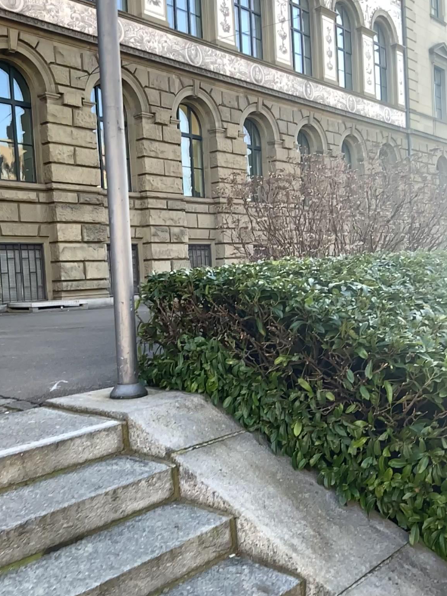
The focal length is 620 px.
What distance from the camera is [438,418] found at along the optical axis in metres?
2.56

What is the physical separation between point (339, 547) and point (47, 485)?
1.19 metres

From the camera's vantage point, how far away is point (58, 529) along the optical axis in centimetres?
228

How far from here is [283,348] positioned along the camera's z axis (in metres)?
3.09

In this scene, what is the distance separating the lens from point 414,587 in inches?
92.7

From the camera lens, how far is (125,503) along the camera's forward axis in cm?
249

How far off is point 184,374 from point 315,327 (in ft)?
2.93

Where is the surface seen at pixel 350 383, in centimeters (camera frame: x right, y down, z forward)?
(58, 39, 284)

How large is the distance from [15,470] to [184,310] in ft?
4.53

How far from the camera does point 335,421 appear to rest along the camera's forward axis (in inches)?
112

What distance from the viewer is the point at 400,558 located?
249cm

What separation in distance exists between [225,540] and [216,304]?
1.38 metres

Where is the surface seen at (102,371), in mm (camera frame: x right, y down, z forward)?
(-834, 510, 4256)

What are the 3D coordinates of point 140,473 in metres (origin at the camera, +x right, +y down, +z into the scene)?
(-0.35, 0.74, 2.60)

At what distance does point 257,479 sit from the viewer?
2.74m

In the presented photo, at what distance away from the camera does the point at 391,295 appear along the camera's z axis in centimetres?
326
